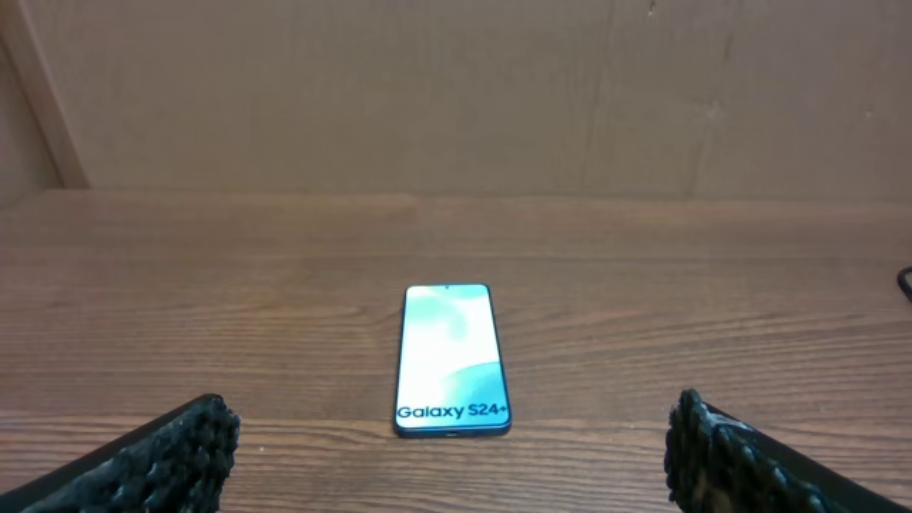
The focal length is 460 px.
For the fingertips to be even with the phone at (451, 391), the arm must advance one hundred sixty-eight millimetres.
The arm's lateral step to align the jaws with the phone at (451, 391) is four millimetres to the left.
